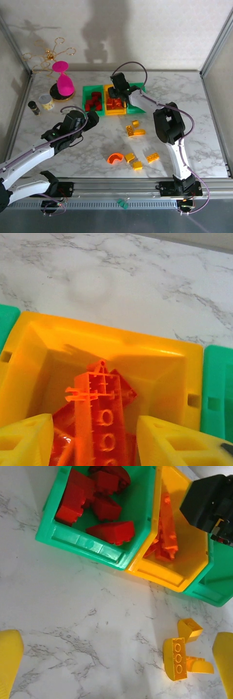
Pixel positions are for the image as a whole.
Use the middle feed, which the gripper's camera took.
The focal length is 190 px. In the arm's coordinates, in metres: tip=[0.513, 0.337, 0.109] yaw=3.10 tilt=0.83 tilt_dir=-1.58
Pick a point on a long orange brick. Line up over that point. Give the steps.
Long orange brick: at (99, 412)
Going straight down, the gripper lands at: (97, 426)
Gap right in the picture ≈ 0.002 m
Gap up in the picture ≈ 0.009 m
Picture right, in the arm's axes = (cos(yaw), sin(yaw)) = (cos(3.10), sin(3.10)) = (-0.999, 0.042)
Picture up, in the arm's axes = (-sin(yaw), cos(yaw)) = (-0.042, -0.999)
Move = gap right · picture right + gap up · picture up = 0.002 · (-0.999, 0.042) + 0.009 · (-0.042, -0.999) = (-0.002, -0.009) m
Target = tip + move = (0.513, 0.337) + (-0.002, -0.009) = (0.511, 0.328) m
Length of the move = √((-0.002)² + (-0.009)²) = 0.009 m
Already lined up (within 0.02 m)? 0.009 < 0.02, so yes
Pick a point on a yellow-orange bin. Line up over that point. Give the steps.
Yellow-orange bin: at (60, 344)
Going straight down, the gripper lands at: (97, 426)
Gap right in the picture ≈ -0.027 m
Gap up in the picture ≈ 0.058 m
Picture right, in the arm's axes = (cos(yaw), sin(yaw)) = (cos(3.10), sin(3.10)) = (-0.999, 0.042)
Picture up, in the arm's axes = (-sin(yaw), cos(yaw)) = (-0.042, -0.999)
Move = gap right · picture right + gap up · picture up = -0.027 · (-0.999, 0.042) + 0.058 · (-0.042, -0.999) = (0.025, -0.059) m
Target = tip + move = (0.513, 0.337) + (0.025, -0.059) = (0.538, 0.278) m
Length of the move = √(0.025² + (-0.059)²) = 0.064 m
Already lined up (within 0.02 m)? 0.064 ≥ 0.02, so no
